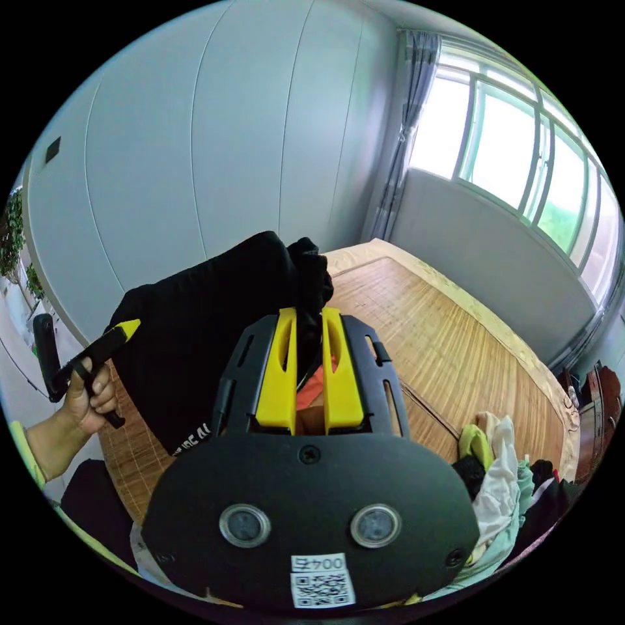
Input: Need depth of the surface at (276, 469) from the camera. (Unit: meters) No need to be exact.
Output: Around 0.04 meters.
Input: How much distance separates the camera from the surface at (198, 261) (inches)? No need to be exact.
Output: Around 42 inches.
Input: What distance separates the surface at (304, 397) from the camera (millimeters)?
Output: Around 383 millimeters.
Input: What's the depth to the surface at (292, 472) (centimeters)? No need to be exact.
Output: Around 4 centimeters.
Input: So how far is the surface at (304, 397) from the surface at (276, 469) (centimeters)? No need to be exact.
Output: Around 37 centimeters.
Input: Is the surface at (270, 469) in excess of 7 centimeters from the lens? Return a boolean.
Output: False
